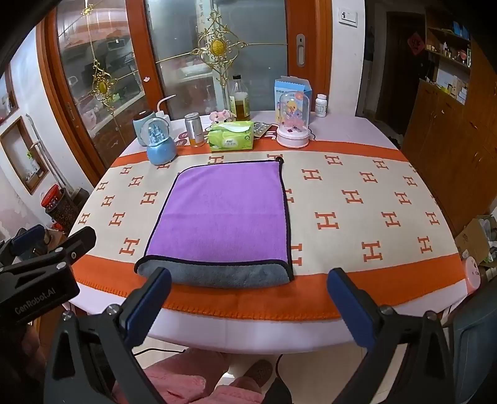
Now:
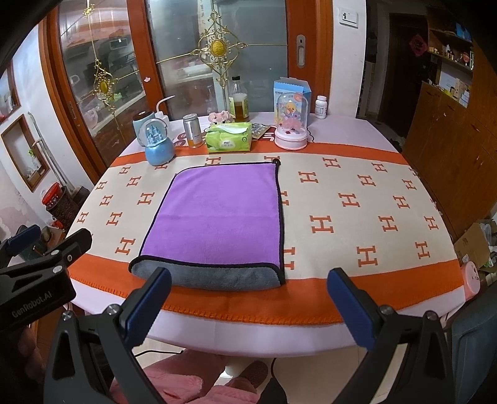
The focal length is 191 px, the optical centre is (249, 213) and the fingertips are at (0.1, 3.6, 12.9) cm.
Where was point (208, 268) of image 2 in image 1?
[216, 267]
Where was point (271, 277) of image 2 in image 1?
[281, 274]
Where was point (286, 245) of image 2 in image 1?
[293, 241]
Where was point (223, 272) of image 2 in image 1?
[231, 270]
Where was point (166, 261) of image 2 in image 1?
[173, 261]
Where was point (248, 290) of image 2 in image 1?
[257, 287]
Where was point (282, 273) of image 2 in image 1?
[291, 269]
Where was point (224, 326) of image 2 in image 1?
[233, 324]
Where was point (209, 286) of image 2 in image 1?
[218, 284]
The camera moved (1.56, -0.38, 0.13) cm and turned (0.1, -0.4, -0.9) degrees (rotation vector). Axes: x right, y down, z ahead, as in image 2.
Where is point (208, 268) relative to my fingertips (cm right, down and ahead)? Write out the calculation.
Match in image 1: (216, 267)
Lens distortion: small
With the camera's turn undone = (216, 267) rotated by (-0.1, 0.4, 0.9) degrees = (217, 267)
Disparity in x = 217 - 208 = 9 px, too small to triangulate
Depth by eye: about 32.4 cm
Right of the camera: about -7.3 cm
Down from the camera: about 9.8 cm
From the fingertips = (right, down, depth) - fingertips = (-7.3, 9.8, 32.4) - (0.1, 3.6, 12.9) = (-7.4, 6.2, 19.5) cm
Would the fingertips close on that exact spot? no
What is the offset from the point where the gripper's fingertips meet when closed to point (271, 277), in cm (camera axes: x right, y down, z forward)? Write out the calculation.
Match in image 1: (281, 274)
Lens distortion: small
With the camera's turn undone = (281, 274) rotated by (-0.1, 0.4, 0.9) degrees = (281, 275)
Disparity in x = 281 - 271 = 10 px
Pixels from centre = 281 - 249 = 32 px
Depth = (focal length * move right - pixels from centre * move ahead) / disparity = (191 * 1.56 - 32 * 0.13) / 10 = (297.96 - 4.16) / 10 = 293.8 / 10 = 29.4 cm
Right of the camera: about 3.7 cm
Down from the camera: about 10.3 cm
From the fingertips = (right, down, depth) - fingertips = (3.7, 10.3, 29.4) - (0.1, 3.6, 12.9) = (3.6, 6.7, 16.5) cm
Would the fingertips close on that exact spot? no
